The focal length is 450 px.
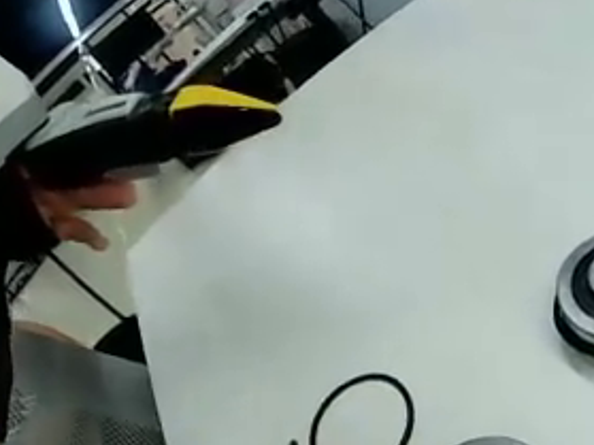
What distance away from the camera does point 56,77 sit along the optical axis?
4.646m

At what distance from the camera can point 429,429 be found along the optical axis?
131mm

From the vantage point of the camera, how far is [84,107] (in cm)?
21.3

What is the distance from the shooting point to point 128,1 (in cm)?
448.2

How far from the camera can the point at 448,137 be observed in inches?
10.14

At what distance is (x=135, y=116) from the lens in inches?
7.49

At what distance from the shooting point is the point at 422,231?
20.9 cm

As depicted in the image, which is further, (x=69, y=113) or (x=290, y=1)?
(x=290, y=1)

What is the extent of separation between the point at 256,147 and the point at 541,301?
1.242 ft

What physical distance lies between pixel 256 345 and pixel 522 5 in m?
0.381

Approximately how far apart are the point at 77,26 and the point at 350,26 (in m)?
3.691

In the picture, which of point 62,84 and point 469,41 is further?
point 62,84

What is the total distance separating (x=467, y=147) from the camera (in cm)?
23.7

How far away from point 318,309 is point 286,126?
0.297 m

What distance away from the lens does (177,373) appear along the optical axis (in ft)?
0.819

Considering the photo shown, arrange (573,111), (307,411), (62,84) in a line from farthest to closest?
1. (62,84)
2. (573,111)
3. (307,411)

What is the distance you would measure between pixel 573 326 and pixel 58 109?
9.99 inches

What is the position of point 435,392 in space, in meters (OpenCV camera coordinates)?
(0.048, 0.056, 0.140)

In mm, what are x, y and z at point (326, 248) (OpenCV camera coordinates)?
(17, 14, 250)

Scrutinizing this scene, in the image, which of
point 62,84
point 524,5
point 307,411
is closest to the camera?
point 307,411

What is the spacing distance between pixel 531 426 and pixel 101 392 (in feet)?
0.809

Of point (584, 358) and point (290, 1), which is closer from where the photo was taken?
point (584, 358)

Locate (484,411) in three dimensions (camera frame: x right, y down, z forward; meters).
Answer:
(0.059, 0.057, 0.123)
